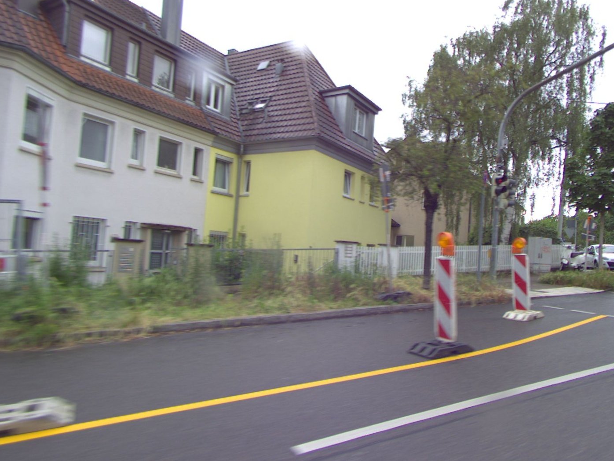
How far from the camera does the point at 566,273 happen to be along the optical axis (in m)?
13.0

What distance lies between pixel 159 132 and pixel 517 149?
41.9 feet

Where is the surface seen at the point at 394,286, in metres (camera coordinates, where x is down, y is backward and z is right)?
(1.15, -9.16, 1.88)

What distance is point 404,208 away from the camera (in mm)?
28944

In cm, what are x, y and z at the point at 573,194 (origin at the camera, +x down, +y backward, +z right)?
(-115, -1384, 884)

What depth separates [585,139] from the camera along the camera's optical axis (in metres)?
13.7

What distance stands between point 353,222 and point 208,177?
21.8ft

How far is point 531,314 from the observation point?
25.6 feet

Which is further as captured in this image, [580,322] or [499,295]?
[499,295]

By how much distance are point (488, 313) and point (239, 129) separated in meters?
13.6

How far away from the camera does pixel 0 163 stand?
10.8 meters

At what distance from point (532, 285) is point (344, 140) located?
381 inches

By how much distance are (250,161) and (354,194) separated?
4854mm

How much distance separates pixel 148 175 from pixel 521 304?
40.4 feet

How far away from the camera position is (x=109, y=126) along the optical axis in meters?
14.1

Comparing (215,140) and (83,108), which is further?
(215,140)

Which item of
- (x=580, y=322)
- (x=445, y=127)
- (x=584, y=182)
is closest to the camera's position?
(x=580, y=322)

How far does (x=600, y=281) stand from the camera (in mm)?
12281

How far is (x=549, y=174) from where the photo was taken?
56.1ft

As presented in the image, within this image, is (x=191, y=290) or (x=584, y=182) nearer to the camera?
(x=191, y=290)

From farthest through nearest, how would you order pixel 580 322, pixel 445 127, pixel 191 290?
pixel 445 127
pixel 191 290
pixel 580 322

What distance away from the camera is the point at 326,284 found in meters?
9.19

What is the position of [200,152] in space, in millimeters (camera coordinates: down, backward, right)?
(-2927, -17113, -4114)
